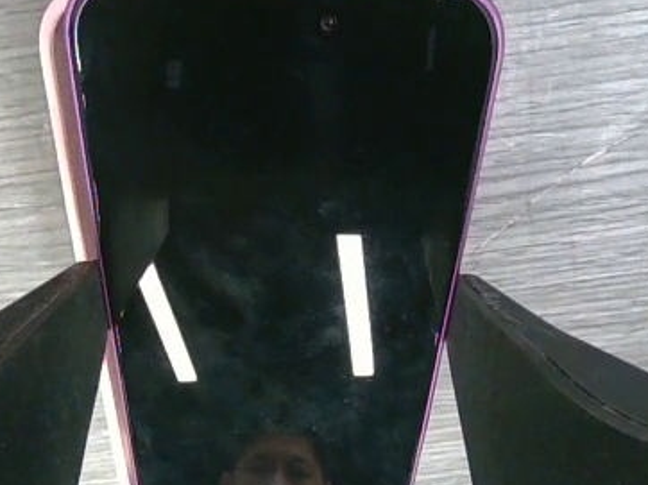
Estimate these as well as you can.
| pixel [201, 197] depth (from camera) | 13 centimetres |
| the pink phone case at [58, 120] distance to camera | 15 centimetres |
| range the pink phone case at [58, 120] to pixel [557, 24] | 11 centimetres |
